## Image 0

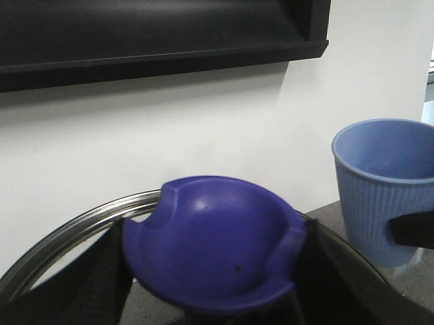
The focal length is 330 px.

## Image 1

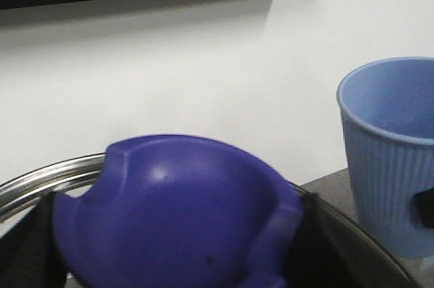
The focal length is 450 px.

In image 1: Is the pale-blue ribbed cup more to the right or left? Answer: right
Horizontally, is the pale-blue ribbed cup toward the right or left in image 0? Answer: right
